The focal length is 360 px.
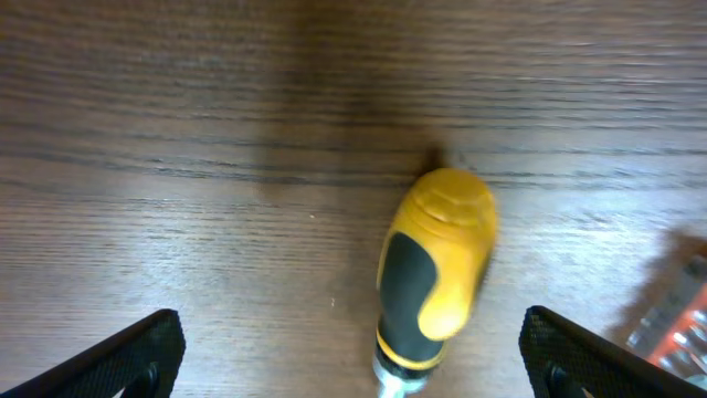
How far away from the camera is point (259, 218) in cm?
12.0

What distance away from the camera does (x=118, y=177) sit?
0.371ft

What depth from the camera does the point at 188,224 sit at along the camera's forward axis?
0.399ft

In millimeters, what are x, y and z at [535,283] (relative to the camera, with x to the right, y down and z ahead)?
(67, 31, 133)

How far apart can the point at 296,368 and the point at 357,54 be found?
13.5 cm

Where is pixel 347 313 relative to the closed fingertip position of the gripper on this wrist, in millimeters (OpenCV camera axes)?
(-2, 11, 47)

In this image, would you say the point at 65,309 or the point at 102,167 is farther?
the point at 65,309

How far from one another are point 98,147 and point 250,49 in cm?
5.7

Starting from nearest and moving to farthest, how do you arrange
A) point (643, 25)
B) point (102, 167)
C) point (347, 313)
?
point (643, 25), point (102, 167), point (347, 313)

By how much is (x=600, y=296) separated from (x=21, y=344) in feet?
0.793

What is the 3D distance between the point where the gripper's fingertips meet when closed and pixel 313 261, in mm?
39

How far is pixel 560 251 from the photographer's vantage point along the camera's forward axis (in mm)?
126

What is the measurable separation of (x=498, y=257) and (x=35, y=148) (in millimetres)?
154

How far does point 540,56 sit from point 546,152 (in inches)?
1.11

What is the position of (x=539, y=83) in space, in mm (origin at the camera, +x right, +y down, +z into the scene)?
(50, -32, 97)

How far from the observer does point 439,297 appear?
94 mm

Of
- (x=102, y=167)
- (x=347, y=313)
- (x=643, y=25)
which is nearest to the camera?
(x=643, y=25)

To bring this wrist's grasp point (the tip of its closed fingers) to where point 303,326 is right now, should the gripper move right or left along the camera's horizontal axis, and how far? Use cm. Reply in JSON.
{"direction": "left", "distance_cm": 2.0}

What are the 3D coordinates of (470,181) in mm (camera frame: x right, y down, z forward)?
(29, -5, 91)

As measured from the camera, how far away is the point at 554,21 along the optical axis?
9.0 cm

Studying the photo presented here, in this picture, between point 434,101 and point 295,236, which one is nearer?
point 434,101

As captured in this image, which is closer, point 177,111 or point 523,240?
point 177,111

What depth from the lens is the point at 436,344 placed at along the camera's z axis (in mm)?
110

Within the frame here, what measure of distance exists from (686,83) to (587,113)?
0.026 m

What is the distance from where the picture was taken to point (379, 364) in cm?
12.7

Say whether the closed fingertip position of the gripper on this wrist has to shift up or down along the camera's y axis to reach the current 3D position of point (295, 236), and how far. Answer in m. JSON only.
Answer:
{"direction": "up", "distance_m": 0.021}

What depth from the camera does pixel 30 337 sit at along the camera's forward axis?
0.501 feet
